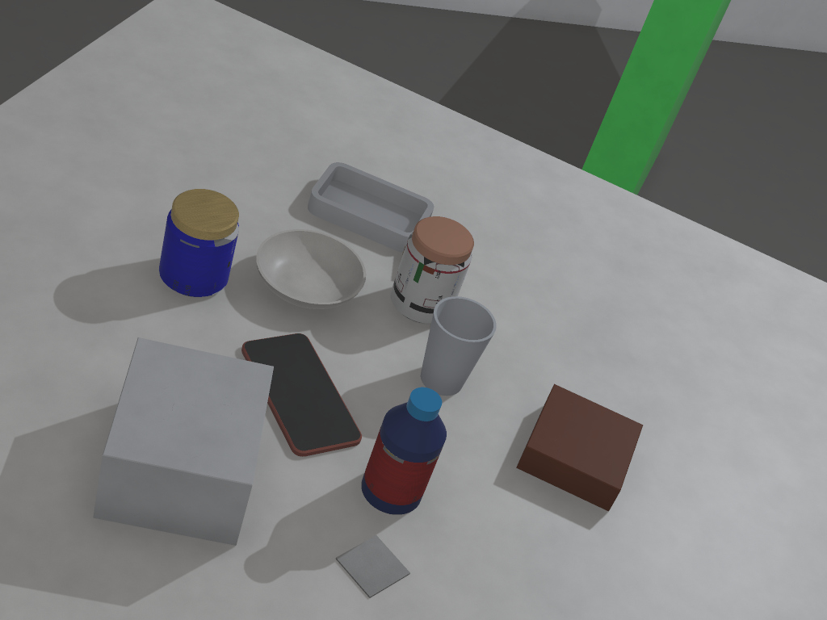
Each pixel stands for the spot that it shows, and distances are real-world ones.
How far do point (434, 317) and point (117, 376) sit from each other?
32.2cm

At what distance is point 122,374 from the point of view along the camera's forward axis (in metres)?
1.26

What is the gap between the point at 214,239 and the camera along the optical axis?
4.320ft

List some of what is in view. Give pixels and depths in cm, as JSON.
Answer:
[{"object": "tray", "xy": [367, 205], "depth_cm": 156.1}, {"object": "jar", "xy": [431, 267], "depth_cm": 137.3}]

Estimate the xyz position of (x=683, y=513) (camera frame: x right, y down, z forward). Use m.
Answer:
(0.279, 0.211, 1.321)

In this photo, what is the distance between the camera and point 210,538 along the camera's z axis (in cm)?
114.4

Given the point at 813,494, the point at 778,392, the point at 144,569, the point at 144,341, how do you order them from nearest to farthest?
the point at 144,569, the point at 144,341, the point at 813,494, the point at 778,392

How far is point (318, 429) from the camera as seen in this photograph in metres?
1.27

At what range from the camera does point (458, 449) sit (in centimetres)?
130.6

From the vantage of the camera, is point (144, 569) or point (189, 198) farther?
point (189, 198)

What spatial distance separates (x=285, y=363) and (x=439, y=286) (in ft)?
0.63

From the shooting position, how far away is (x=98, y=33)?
3.40 meters

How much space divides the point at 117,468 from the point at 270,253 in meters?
0.41

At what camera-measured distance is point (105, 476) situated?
1.09 metres

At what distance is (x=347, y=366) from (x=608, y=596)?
0.36m

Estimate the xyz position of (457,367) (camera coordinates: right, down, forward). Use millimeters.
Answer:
(45, 60, 1322)

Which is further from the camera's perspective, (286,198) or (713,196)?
(713,196)

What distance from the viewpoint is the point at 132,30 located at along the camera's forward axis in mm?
1715
